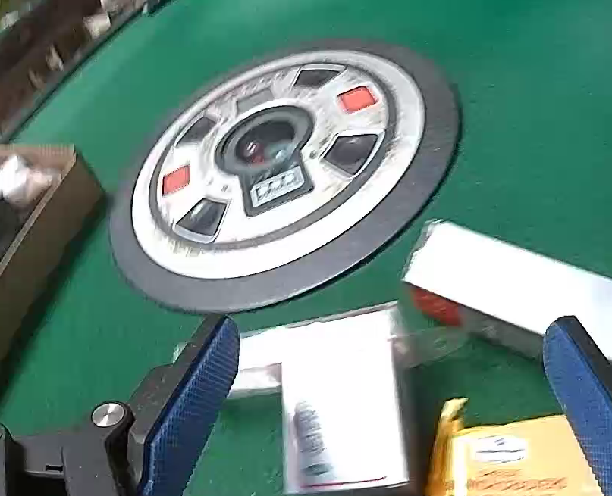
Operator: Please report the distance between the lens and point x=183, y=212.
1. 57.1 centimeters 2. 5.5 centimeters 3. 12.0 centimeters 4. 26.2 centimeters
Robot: 4.
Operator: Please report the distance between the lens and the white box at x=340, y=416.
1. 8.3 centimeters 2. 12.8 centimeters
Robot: 2.
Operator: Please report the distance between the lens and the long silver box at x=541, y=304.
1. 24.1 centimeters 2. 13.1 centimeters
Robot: 2.
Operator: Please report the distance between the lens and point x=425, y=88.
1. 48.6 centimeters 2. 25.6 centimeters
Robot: 2.
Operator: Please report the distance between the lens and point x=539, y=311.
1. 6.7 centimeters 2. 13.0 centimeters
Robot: 2.
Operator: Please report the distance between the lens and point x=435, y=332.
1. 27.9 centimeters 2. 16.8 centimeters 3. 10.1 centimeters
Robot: 2.
